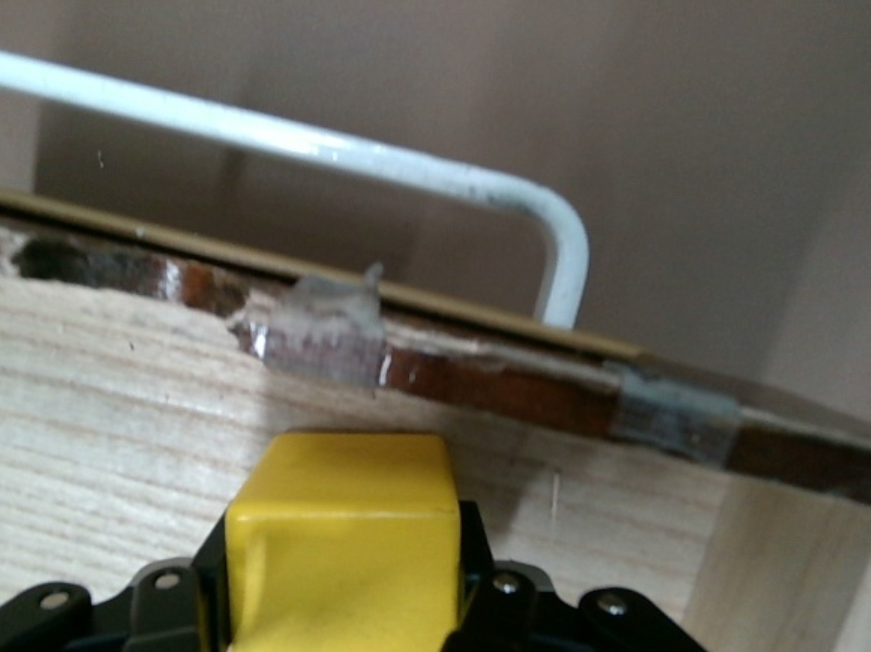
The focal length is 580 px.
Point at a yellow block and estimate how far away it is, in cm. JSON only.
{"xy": [342, 525], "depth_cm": 12.4}
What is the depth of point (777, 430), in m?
0.095
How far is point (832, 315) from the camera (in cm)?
26.3
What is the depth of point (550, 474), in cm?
17.0
